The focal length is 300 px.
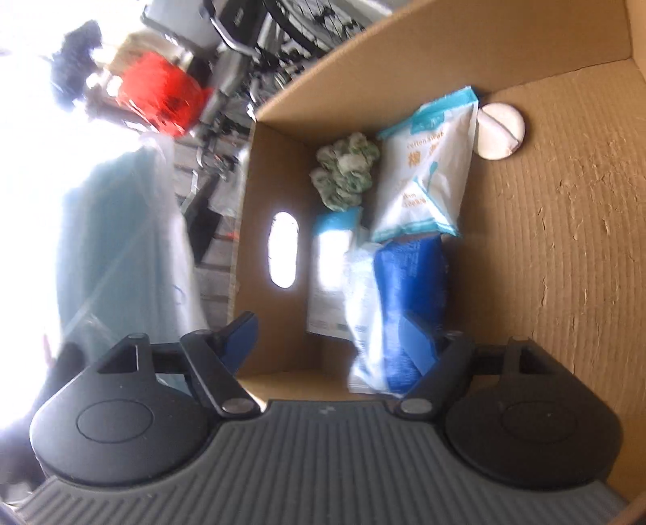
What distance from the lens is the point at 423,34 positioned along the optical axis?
0.175 m

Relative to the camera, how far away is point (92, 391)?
2.16 inches

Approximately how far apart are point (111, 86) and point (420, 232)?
77.50 inches

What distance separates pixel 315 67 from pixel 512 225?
21.8 cm

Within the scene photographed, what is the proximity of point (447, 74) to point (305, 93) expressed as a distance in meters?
0.134

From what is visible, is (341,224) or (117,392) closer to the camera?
(117,392)

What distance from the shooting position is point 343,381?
0.288m

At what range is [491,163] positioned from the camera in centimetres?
21.9

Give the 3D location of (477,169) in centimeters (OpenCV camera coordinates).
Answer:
(12.8, -7.2, 22.8)

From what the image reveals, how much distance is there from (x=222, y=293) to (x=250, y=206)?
136.1 centimetres

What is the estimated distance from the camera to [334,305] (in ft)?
0.992

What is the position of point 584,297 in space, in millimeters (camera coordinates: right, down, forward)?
(177, 29, 150)

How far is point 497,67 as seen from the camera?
0.183 m

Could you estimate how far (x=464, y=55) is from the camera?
18.3 centimetres

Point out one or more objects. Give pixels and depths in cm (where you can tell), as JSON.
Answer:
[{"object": "blue-and-white pack", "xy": [403, 306]}, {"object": "crumpled green-and-white cloth scrunchie", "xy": [345, 173], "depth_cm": 29.9}]

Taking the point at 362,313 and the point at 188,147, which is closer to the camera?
the point at 362,313

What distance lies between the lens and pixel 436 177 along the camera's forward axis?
231 millimetres
